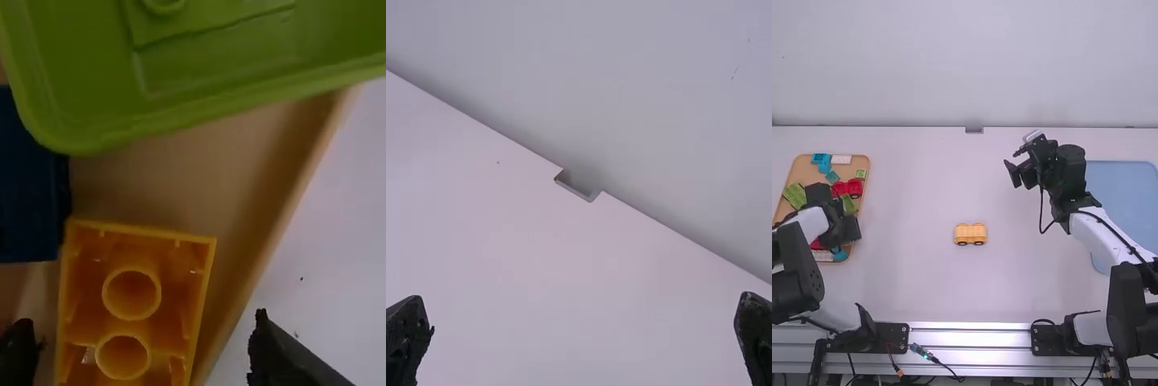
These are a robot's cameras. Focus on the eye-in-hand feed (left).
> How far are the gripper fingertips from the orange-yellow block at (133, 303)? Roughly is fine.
It measures 0.02 m.
